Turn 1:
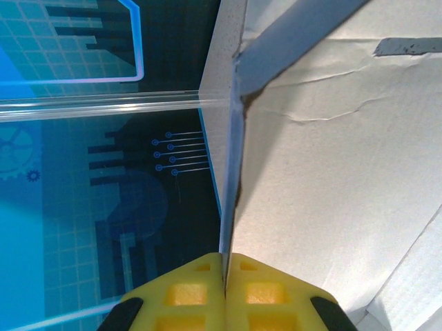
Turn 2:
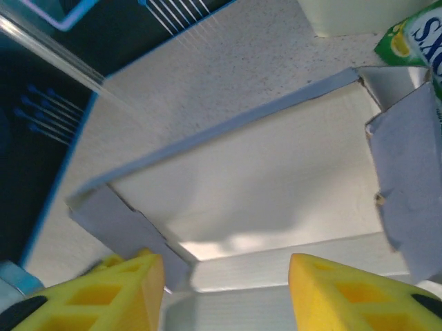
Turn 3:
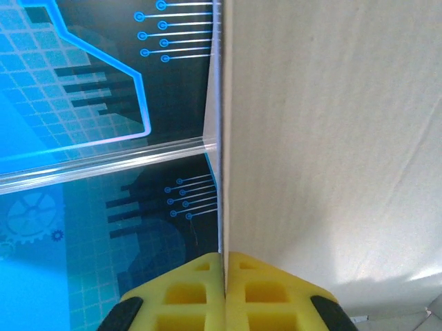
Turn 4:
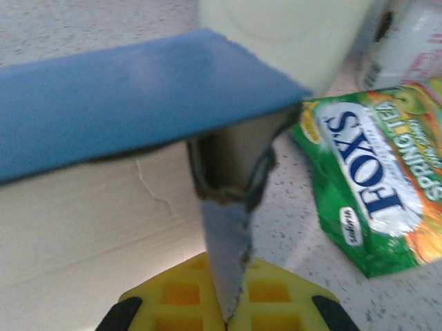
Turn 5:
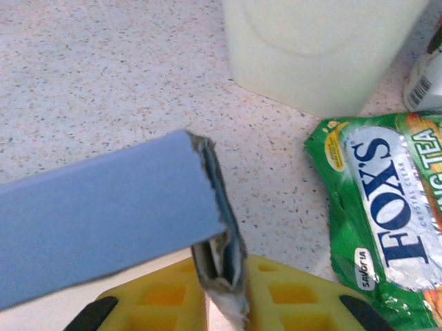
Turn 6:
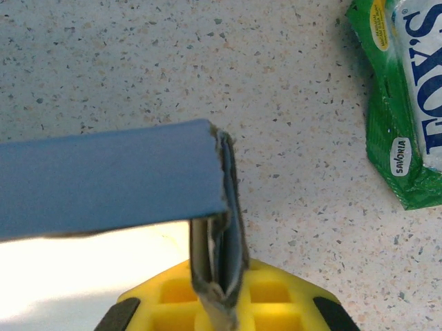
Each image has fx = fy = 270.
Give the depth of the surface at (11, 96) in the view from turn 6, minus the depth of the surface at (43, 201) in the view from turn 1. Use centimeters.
-48.3cm
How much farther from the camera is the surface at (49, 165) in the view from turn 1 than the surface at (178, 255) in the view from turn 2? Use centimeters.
39.4cm
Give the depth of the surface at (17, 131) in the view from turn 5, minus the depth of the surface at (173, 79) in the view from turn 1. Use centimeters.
-48.1cm
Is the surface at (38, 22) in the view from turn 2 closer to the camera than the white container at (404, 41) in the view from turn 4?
no
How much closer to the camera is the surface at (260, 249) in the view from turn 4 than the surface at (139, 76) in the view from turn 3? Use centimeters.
41.5cm
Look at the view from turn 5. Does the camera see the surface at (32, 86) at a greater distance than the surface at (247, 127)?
yes
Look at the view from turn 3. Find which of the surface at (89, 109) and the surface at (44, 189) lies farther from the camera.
the surface at (44, 189)
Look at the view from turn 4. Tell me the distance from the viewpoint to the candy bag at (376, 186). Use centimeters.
16.2cm
